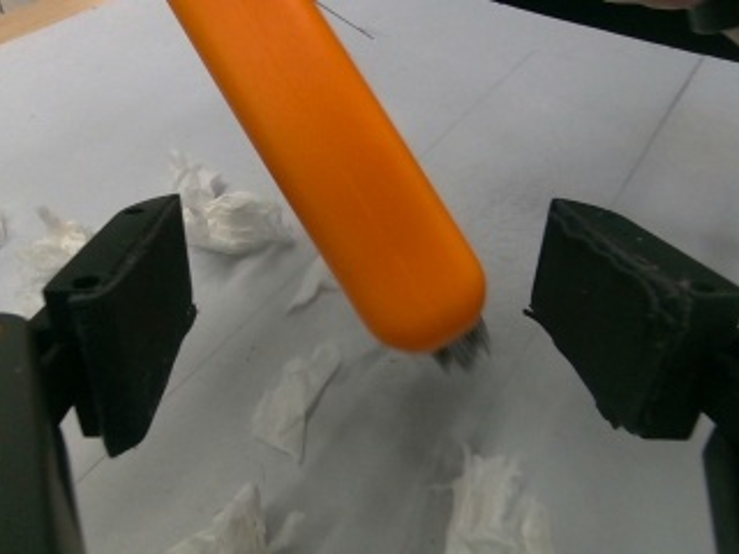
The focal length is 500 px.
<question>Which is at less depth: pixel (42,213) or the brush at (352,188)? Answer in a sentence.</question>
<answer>When pixel (42,213) and the brush at (352,188) are compared by distance to the camera, the closer is the brush at (352,188).</answer>
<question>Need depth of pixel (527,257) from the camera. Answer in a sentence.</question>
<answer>Pixel (527,257) appears at a camera distance of 224 millimeters.</answer>
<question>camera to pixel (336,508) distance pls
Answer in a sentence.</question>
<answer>The distance between the camera and pixel (336,508) comes out to 153 millimeters.</answer>
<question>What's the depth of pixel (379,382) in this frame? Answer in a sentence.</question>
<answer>Relative to the camera, pixel (379,382) sits at a depth of 181 millimeters.</answer>
